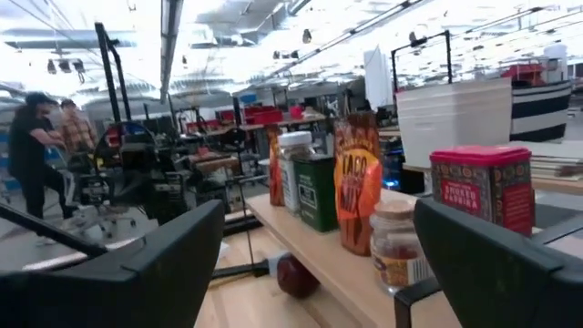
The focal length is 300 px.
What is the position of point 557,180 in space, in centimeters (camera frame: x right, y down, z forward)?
(76.8, 5.2, 84.8)

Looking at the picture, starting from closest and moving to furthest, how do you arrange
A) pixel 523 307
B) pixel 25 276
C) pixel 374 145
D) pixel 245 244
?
1. pixel 25 276
2. pixel 523 307
3. pixel 374 145
4. pixel 245 244

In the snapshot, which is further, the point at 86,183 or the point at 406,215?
the point at 86,183

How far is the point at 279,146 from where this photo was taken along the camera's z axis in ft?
1.428

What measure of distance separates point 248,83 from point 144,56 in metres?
1.335

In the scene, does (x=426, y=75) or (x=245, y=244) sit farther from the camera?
(x=426, y=75)

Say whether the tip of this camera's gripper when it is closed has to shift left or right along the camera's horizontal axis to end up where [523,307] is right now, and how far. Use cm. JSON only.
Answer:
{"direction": "right", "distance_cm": 3.9}

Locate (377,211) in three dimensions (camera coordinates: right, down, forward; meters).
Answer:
(0.060, 0.034, 0.207)

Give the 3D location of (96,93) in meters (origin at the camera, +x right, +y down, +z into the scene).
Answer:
(-2.429, -0.863, 3.644)

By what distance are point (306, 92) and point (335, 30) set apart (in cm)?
93.1

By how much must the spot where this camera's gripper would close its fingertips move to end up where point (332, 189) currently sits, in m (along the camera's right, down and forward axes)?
(0.034, 0.011, 0.212)

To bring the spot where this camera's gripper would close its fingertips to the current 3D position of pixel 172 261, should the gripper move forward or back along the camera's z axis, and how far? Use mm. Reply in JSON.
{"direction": "back", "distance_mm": 38}

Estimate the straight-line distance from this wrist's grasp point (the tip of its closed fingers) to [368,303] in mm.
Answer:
126

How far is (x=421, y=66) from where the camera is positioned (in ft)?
10.959

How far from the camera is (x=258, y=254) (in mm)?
624

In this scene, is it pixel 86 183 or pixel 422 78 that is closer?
pixel 86 183

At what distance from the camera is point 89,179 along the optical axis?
0.537m

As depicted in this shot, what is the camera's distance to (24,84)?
3.404 meters

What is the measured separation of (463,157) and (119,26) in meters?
4.008

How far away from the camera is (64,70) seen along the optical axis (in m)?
3.511

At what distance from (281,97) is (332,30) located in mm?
1155

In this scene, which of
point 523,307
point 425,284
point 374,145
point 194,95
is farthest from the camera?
point 194,95

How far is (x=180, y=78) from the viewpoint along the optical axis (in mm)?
3917

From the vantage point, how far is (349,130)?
25.9 centimetres

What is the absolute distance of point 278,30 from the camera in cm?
404.0

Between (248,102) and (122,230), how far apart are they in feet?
7.412

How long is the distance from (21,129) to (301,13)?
132.42 inches
